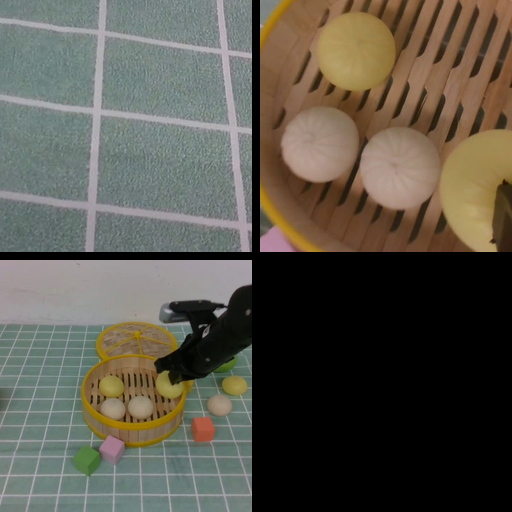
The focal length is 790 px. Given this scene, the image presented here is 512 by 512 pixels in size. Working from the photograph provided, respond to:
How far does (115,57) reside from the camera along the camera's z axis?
29.5 centimetres

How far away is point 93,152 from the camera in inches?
10.37

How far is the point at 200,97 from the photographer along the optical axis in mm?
290

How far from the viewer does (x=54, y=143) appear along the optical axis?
26.3cm

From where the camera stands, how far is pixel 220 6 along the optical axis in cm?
32.7

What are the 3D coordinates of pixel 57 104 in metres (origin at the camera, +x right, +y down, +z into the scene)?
(-0.024, -0.008, 0.274)

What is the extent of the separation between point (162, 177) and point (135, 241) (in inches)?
1.10

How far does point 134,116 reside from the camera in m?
0.278

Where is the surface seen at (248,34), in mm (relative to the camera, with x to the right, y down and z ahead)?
(49, -37, 318)

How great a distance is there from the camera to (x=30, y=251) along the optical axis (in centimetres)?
23.4

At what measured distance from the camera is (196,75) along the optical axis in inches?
11.71

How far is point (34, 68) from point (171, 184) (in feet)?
0.217

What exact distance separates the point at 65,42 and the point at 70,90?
2.5 centimetres

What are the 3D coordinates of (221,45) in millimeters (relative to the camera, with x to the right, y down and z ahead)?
(37, -32, 311)

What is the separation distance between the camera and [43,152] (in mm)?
259
